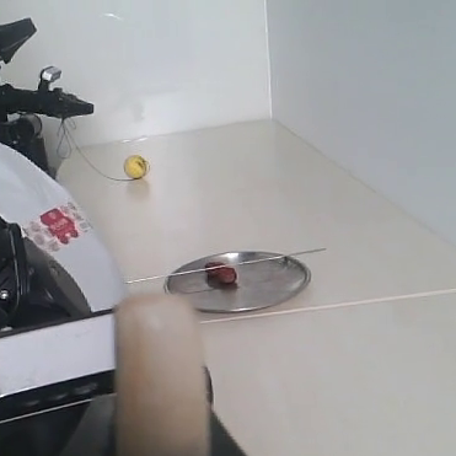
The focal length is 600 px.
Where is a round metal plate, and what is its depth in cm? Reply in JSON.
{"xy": [268, 283], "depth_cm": 82.9}
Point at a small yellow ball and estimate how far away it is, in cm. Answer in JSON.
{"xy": [137, 166], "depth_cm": 150.0}
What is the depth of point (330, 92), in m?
1.31
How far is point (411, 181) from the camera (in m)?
0.96
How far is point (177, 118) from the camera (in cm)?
191.9
